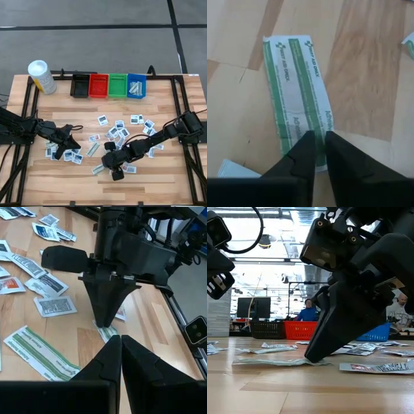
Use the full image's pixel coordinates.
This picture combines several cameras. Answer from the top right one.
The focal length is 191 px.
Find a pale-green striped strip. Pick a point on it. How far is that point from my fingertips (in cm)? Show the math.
Where the fingertips would meet: pixel (322, 139), depth: about 10.9 cm
Pale-green striped strip: pixel (297, 100), depth: about 11.8 cm
Ahead = object depth - fingertip depth = 11.8 - 10.9 = 0.9 cm
Right of the fingertips: about -1.4 cm
Down from the fingertips: about -2.3 cm
Distance = sqrt(ahead^2 + right^2 + down^2) = sqrt(0.9^2 + (-1.4)^2 + (-2.3)^2) = 2.8 cm
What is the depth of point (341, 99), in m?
0.117
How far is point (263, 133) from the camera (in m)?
0.114
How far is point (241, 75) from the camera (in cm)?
12.6
